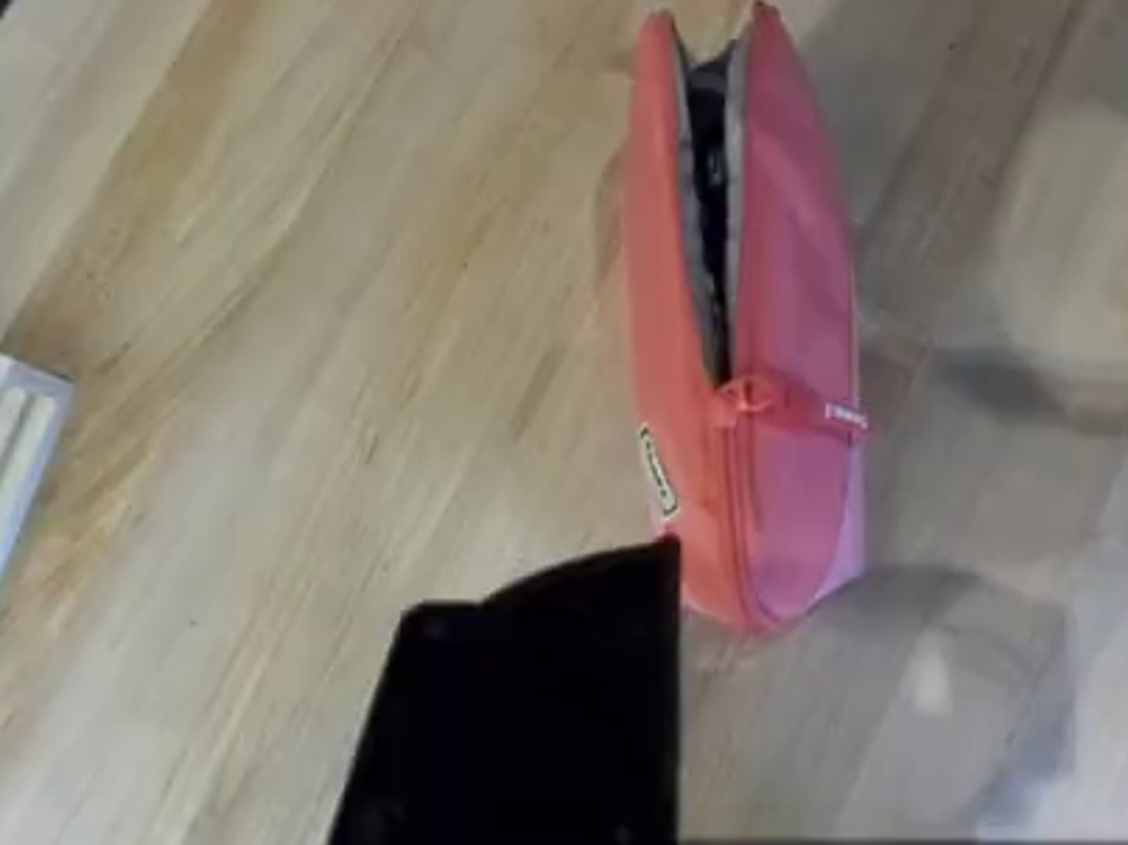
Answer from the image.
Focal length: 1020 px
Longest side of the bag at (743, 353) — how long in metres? It measures roughly 0.23 m.
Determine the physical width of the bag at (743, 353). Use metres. Maybe 0.08 m.
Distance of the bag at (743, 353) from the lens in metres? Close to 0.34 m.
